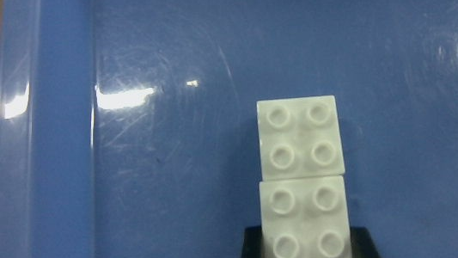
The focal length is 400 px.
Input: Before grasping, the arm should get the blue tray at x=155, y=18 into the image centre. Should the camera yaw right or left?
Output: left
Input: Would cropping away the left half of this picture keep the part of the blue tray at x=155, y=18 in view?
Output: no
